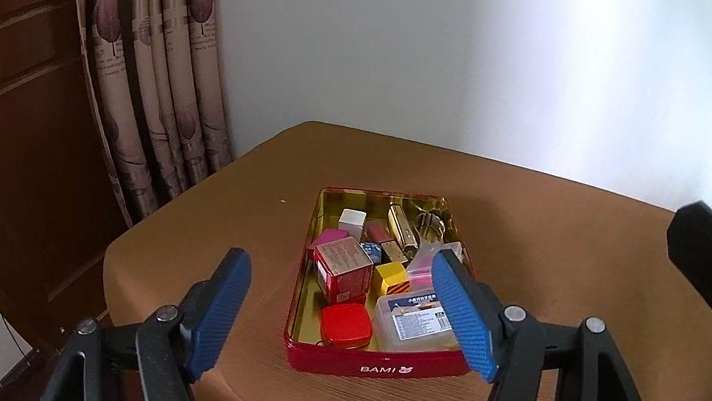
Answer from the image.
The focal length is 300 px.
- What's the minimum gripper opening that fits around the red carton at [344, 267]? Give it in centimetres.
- Approximately 5.7cm.
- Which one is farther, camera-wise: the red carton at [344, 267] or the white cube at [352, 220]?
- My answer is the white cube.
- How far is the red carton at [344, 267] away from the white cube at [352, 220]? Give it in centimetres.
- It comes to 11.3cm.
